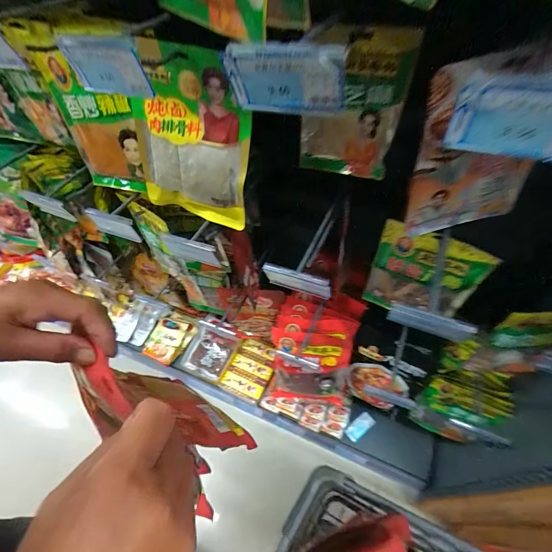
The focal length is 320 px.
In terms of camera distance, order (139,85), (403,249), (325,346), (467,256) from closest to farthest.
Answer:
(139,85) → (467,256) → (403,249) → (325,346)

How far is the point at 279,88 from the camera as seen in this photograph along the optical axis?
22.8 cm

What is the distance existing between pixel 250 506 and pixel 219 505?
0.306ft

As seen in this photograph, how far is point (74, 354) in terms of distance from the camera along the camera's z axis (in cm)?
26.7

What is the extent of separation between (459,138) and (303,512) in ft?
1.26

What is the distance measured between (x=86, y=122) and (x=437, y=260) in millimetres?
543

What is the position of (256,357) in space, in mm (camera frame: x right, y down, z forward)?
(-59, 242, 958)

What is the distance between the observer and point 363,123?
0.40 metres

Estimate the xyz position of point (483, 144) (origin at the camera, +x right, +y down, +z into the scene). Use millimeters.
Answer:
(129, -82, 199)

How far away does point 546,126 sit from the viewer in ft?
0.58

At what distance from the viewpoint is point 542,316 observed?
0.37 meters

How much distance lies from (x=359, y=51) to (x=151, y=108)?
251 mm

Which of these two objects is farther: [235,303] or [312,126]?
[235,303]

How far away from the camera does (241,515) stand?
905 millimetres

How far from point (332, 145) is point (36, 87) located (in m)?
0.45

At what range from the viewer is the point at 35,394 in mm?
547

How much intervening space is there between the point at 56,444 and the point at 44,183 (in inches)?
20.34

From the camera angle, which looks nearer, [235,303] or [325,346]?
[325,346]

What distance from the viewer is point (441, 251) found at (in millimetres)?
467

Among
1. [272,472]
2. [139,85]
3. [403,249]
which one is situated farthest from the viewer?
[272,472]

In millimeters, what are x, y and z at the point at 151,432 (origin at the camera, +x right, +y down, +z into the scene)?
(-75, 94, 194)

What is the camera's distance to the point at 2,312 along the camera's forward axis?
0.803ft

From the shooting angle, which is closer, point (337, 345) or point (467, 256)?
point (467, 256)
